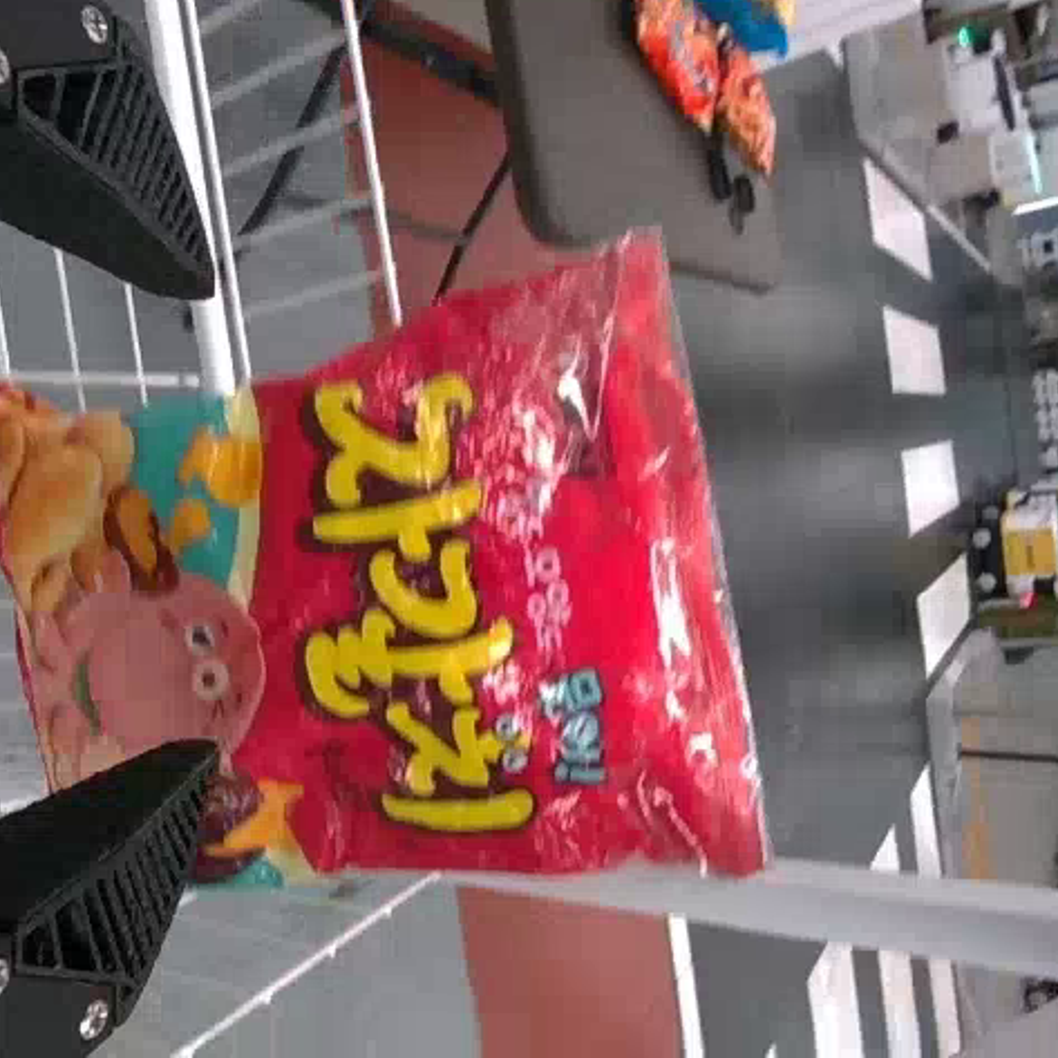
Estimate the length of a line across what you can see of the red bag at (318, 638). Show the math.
True size ≈ 20.1 cm
Edge pixels: (32, 704), (717, 548)
Size in pixels = √((717 - 32)² + (704 - 548)²) = 703 px
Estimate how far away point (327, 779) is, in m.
0.239
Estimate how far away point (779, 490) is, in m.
3.694
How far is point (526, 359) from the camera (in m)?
0.239
